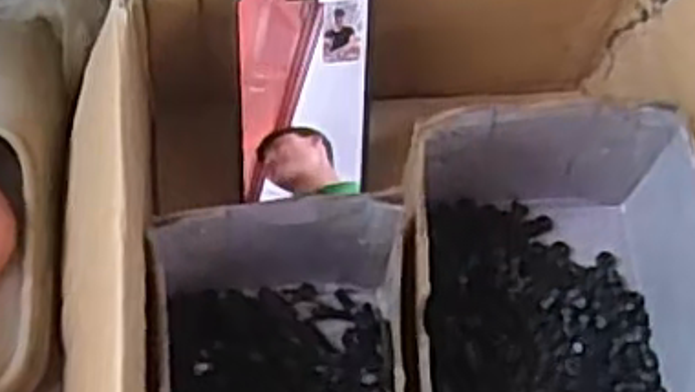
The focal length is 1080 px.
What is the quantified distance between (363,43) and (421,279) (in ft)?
0.422

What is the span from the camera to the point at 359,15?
552 mm

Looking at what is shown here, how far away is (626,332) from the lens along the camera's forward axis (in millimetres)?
605

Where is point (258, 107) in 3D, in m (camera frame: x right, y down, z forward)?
(-0.048, -0.047, 0.573)

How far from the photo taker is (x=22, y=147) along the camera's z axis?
1.817 ft

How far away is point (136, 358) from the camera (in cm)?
45.8

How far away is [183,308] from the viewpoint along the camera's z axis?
1.921ft

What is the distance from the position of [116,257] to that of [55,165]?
0.129 meters

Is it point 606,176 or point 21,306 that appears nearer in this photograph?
point 21,306

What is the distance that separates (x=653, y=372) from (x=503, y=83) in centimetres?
18.8

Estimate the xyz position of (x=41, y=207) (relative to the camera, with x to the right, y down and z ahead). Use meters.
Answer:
(-0.165, 0.006, 0.566)

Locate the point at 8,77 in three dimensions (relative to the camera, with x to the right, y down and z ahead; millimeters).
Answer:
(-185, -65, 573)

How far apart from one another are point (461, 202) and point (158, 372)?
0.749 ft

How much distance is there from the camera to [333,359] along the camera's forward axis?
0.581m

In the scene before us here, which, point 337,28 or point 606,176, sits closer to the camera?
point 337,28

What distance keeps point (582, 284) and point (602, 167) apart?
0.216 feet

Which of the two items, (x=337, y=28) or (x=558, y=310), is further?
(x=558, y=310)

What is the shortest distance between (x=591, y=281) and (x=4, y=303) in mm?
323

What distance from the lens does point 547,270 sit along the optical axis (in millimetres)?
621

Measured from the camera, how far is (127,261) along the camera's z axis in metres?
0.470

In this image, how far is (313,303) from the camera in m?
0.604
